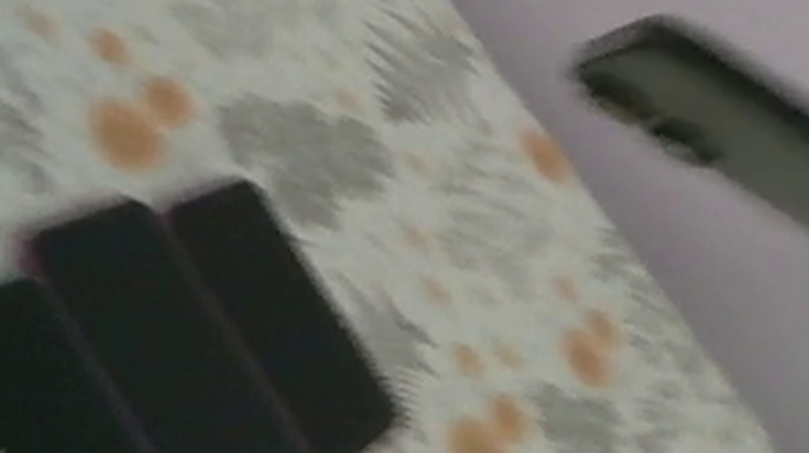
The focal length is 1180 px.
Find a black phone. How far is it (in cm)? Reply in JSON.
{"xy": [226, 234], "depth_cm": 55.1}
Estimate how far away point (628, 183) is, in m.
0.93
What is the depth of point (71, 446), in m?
0.43
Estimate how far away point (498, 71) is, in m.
0.95
